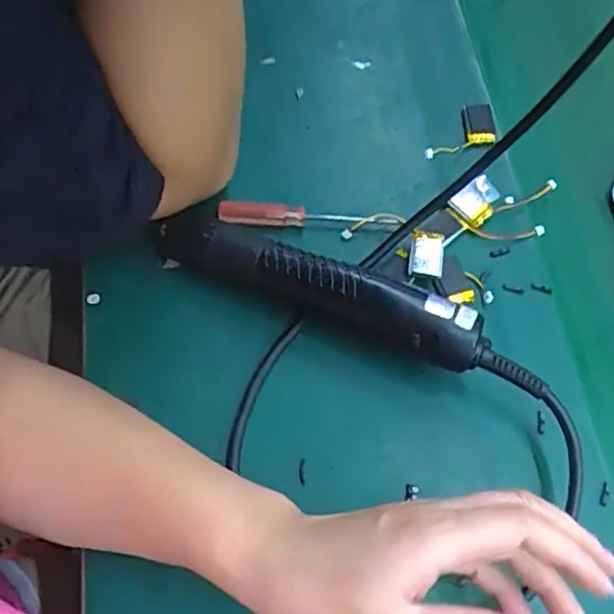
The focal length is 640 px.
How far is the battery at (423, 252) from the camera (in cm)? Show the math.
Opposite edges: (425, 232), (425, 276)
Physical size across the view ≈ 2.8 cm
Apparent size = 276 − 232 = 44 px
Depth = focal length × physical size / apparent size = 640 × 2.8 / 44 = 40.7 cm
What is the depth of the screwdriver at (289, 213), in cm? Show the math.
Opposite edges: (216, 209), (360, 220)
Physical size across the view ≈ 9.6 cm
Apparent size = √((360 − 216)² + (220 − 209)²) = 144 px
Depth = focal length × physical size / apparent size = 640 × 9.6 / 144 = 42.7 cm
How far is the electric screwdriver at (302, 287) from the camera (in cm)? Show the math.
Opposite edges: (153, 224), (487, 349)
Physical size across the view ≈ 21.4 cm
Apparent size = √((487 − 153)² + (349 − 224)²) = 357 px
Depth = focal length × physical size / apparent size = 640 × 21.4 / 357 = 38.4 cm
